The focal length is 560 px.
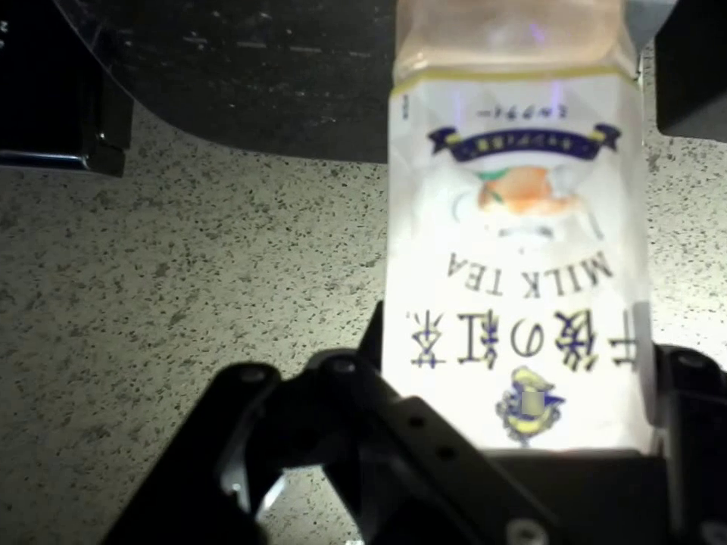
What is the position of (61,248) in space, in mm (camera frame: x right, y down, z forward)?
(-210, -17, 400)

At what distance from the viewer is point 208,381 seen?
399 mm

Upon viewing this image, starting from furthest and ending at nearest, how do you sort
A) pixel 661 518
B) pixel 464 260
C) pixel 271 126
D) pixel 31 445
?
pixel 31 445
pixel 271 126
pixel 464 260
pixel 661 518

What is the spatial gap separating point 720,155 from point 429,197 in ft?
1.468

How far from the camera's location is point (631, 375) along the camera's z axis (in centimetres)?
12.4

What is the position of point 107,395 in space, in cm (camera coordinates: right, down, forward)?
(-17.5, 8.5, 39.1)

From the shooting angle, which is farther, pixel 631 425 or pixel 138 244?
pixel 138 244

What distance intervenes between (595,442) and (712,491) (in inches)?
1.92

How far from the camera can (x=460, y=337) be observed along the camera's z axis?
12.9 cm

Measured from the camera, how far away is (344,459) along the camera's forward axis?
0.385 feet

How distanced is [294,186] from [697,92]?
272 millimetres

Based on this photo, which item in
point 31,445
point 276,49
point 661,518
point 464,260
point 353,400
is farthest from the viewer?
point 31,445

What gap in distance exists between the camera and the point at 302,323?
0.409 metres

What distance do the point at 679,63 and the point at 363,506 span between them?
0.353 meters

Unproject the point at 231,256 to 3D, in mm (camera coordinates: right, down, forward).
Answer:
(-96, -11, 411)

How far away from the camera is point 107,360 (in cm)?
39.4

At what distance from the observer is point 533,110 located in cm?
13.4

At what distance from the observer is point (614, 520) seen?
8.0 cm

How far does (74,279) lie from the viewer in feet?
1.305

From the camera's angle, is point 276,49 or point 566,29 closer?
point 566,29

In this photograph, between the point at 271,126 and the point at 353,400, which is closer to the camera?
the point at 353,400

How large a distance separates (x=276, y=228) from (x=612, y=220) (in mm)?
313

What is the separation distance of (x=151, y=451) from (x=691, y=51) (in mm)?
433
